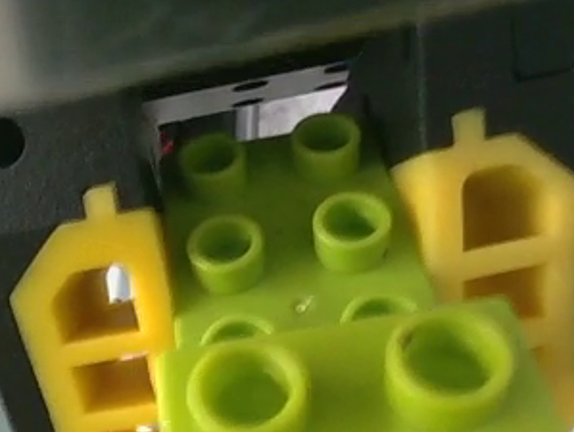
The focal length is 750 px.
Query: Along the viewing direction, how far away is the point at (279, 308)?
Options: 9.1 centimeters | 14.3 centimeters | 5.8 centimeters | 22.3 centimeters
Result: 9.1 centimeters
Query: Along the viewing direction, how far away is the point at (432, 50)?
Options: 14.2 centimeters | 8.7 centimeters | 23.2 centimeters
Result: 8.7 centimeters
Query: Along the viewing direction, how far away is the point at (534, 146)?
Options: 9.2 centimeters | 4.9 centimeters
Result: 9.2 centimeters
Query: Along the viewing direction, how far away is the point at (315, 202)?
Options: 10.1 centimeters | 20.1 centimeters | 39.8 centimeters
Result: 10.1 centimeters
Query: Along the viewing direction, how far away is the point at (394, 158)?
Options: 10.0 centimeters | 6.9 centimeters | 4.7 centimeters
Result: 10.0 centimeters
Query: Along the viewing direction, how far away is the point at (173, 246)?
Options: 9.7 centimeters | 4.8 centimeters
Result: 9.7 centimeters
